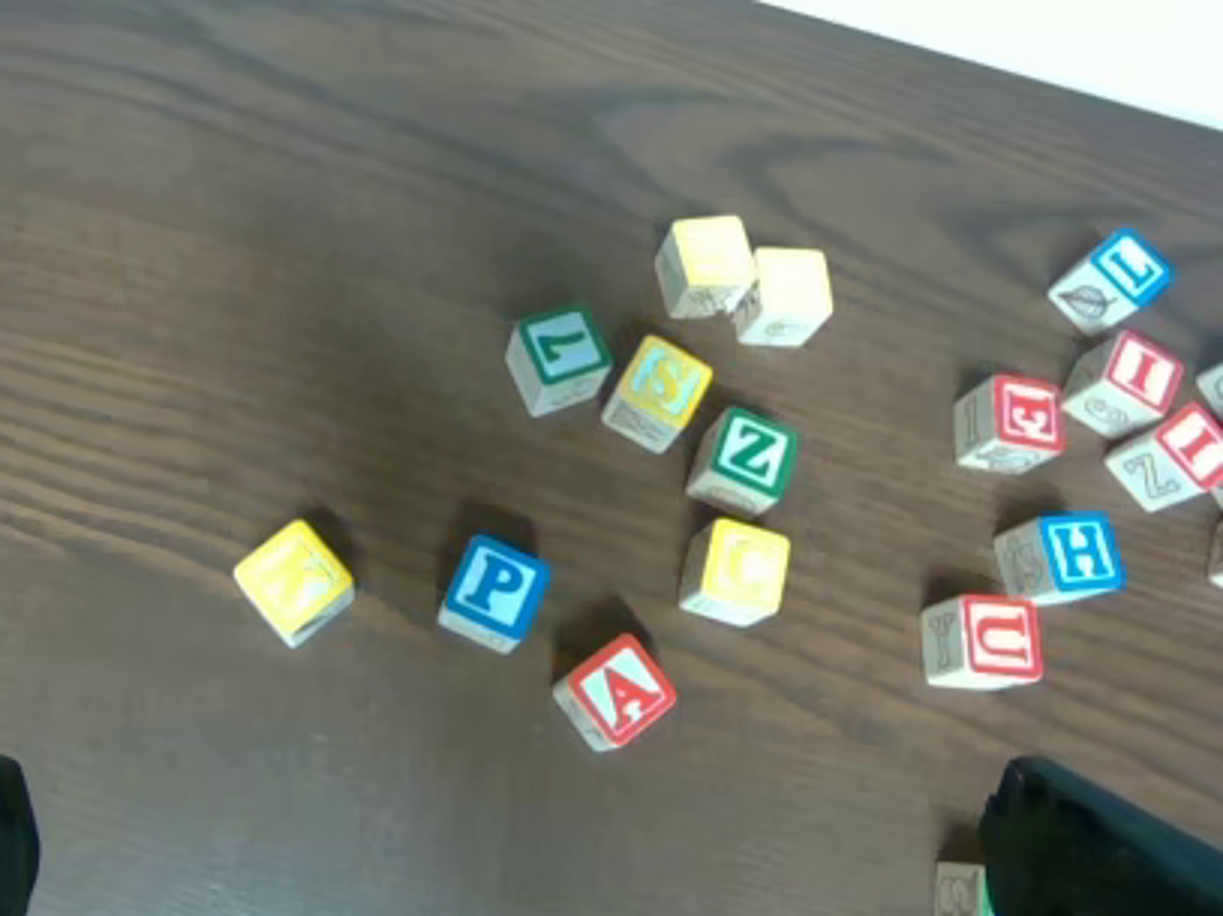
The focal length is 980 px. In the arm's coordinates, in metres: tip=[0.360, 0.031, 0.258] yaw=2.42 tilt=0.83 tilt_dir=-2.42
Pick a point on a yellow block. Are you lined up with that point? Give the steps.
Yellow block: pixel (665, 379)
Spot straight below the gripper: (387, 831)
Gap right in the image: about 0.097 m
Gap up in the image: about 0.168 m
Image right, in the arm's axes = (cos(yaw), sin(yaw)) = (cos(2.42), sin(2.42)) = (-0.751, 0.661)
Image up, in the arm's axes = (-sin(yaw), cos(yaw)) = (-0.661, -0.751)
Move = gap right * image right + gap up * image up = 0.097 * (-0.751, 0.661) + 0.168 * (-0.661, -0.751) = (-0.184, -0.062) m
Target = tip + move = (0.360, 0.031) + (-0.184, -0.062) = (0.176, -0.031) m
Distance to move = sqrt((-0.184)^2 + (-0.062)^2) = 0.194 m
Lined up (within 0.02 m)? 0.194 >= 0.02, so no
